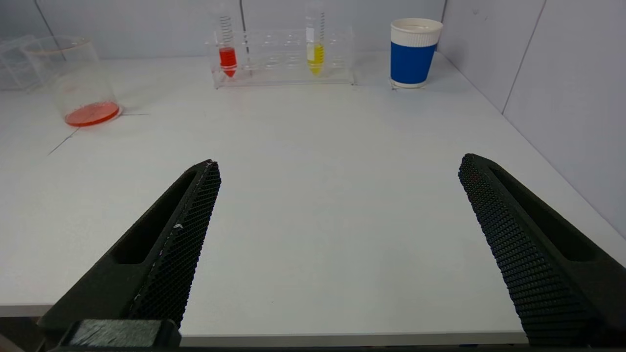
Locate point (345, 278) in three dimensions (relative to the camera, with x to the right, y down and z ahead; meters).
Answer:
(0.023, 0.075, 0.244)

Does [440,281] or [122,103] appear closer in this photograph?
[440,281]

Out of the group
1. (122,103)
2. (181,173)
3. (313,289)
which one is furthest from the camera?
(122,103)

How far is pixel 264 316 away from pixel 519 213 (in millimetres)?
184

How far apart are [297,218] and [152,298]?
0.226 meters

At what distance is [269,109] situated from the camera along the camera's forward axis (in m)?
0.471

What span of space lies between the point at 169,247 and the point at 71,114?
47.6cm

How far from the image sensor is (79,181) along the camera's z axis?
0.349 metres

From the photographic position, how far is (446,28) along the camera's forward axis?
0.618 metres

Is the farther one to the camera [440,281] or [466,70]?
[466,70]

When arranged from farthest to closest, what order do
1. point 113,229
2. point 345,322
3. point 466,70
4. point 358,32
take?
1. point 358,32
2. point 466,70
3. point 113,229
4. point 345,322

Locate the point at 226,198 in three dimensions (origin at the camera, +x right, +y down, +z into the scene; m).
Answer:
(-0.089, 0.019, 0.320)

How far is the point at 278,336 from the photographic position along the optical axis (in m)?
0.211

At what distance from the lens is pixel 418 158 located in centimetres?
36.6

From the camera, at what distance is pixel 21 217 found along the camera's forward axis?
30.6 centimetres

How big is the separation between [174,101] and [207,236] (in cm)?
30.8

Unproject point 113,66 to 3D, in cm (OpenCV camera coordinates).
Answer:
(-40.9, -23.0, 64.0)

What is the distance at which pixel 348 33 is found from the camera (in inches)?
23.88

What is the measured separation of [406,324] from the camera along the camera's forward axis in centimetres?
21.4

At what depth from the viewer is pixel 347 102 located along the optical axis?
48.2 centimetres

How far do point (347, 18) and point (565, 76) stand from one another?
16.71 inches

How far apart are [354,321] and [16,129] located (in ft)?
1.730

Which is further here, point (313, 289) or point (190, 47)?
point (190, 47)
